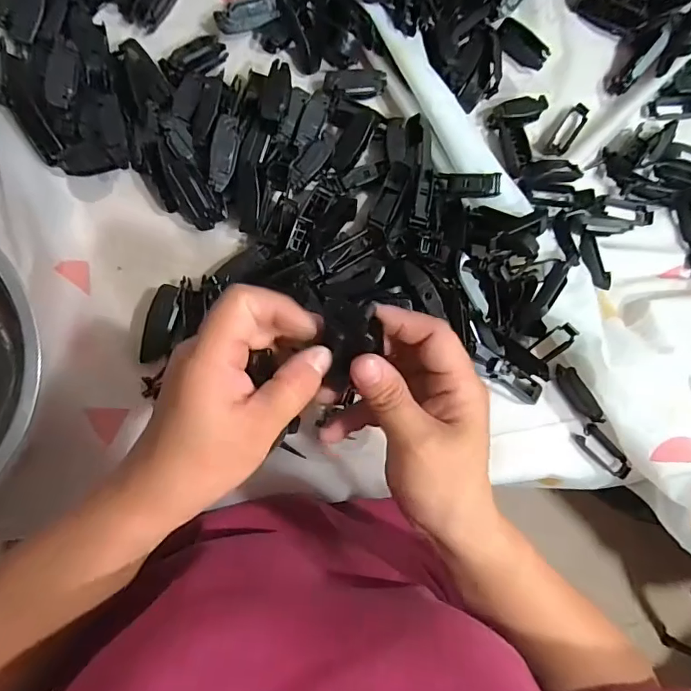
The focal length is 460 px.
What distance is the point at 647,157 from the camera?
39.4cm

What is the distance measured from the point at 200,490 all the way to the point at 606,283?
0.344 metres

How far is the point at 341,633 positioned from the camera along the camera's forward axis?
0.217 m

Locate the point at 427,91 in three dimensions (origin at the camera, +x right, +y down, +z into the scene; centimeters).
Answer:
(6.2, -19.3, 35.2)

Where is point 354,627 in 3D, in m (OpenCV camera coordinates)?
(0.004, 0.135, 0.223)

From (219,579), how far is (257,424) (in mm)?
90

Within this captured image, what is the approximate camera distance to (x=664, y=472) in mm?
349

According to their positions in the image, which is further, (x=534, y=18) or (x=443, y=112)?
(x=534, y=18)

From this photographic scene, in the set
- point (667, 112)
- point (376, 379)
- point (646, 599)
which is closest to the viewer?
point (376, 379)

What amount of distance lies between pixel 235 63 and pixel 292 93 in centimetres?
5.0

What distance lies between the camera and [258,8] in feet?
1.120

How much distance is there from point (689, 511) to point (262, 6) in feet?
1.684

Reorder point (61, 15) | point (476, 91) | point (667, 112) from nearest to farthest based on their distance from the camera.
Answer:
point (61, 15) → point (476, 91) → point (667, 112)

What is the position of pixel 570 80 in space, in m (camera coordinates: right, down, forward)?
(0.194, -0.229, 0.401)

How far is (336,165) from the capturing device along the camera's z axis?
352 millimetres

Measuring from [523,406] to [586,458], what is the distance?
0.068m

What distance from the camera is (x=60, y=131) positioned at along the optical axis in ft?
1.020

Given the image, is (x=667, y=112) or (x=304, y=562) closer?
(x=304, y=562)

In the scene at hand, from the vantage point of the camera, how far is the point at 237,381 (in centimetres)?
21.2

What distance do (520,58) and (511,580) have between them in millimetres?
398

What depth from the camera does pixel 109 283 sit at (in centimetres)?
32.7

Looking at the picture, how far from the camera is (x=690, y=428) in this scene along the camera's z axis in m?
0.351

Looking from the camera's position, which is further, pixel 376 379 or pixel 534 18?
pixel 534 18
